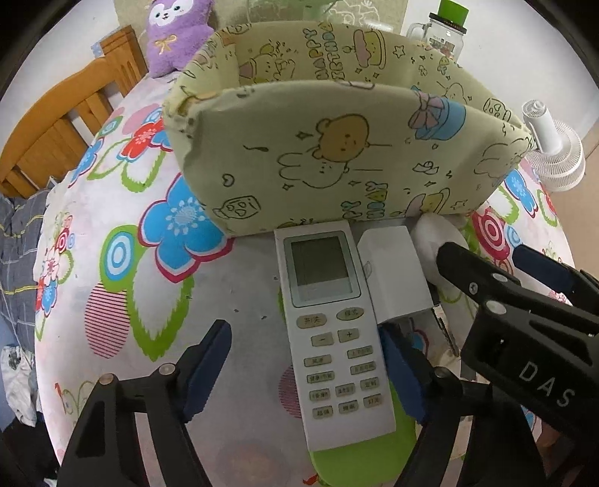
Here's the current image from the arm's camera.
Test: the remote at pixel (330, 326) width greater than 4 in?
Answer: no
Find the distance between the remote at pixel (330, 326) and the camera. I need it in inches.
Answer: It's about 4.2 in away.
